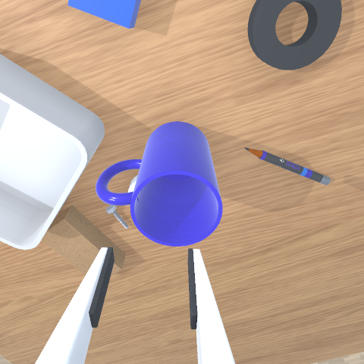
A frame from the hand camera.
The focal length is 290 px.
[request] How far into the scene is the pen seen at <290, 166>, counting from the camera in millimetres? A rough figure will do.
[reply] Looking through the camera, the pen seen at <290, 166> is about 302 millimetres away.
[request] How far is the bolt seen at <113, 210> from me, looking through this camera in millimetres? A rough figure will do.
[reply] The picture puts the bolt seen at <113, 210> at a depth of 326 millimetres.
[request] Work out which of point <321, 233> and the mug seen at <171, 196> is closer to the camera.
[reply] Of point <321, 233> and the mug seen at <171, 196>, the one in front from the camera's view is the mug seen at <171, 196>.
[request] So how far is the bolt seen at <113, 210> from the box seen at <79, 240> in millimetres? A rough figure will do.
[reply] From the bolt seen at <113, 210> to the box seen at <79, 240> it is 51 millimetres.
